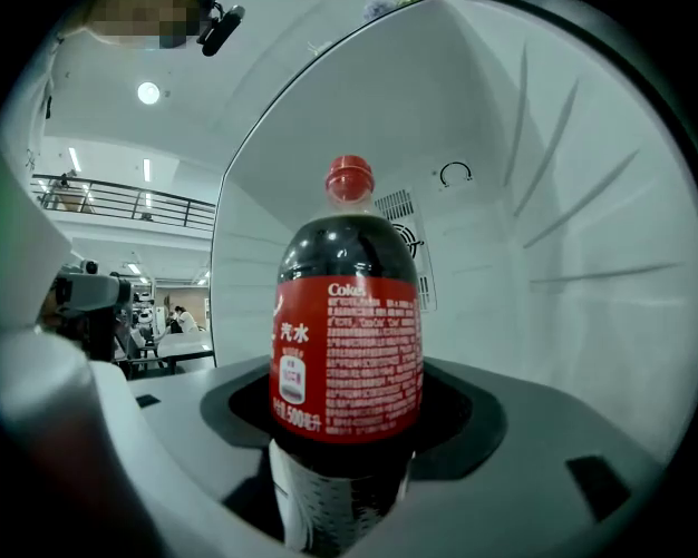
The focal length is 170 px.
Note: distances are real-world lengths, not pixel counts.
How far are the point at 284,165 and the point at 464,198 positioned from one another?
279mm

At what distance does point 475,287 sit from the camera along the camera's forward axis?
0.653 feet

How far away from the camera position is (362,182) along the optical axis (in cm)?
10.0

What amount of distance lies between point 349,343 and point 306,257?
0.04m

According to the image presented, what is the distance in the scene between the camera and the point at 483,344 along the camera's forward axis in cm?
19.1

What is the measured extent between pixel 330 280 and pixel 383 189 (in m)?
0.28

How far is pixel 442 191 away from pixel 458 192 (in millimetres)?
26

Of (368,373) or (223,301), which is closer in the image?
(368,373)

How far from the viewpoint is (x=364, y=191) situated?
9.9 cm

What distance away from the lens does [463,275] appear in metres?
0.21

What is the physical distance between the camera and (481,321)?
7.64 inches

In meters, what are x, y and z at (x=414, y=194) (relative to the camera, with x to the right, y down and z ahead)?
(0.107, -0.138, 0.246)

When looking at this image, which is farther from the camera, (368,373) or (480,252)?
(480,252)

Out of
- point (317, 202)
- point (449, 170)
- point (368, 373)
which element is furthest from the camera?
point (317, 202)

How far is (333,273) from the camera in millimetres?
62

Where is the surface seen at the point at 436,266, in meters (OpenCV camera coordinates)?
(0.128, -0.017, 0.229)

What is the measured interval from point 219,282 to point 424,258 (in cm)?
30.7

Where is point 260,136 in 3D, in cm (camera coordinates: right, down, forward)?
(-12.1, -19.3, 16.9)

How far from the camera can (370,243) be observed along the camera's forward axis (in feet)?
0.22

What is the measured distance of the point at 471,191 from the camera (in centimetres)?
19.4

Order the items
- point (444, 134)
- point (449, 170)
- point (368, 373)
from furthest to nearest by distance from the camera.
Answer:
1. point (449, 170)
2. point (444, 134)
3. point (368, 373)

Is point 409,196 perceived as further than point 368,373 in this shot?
Yes

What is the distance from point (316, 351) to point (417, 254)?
0.23 m
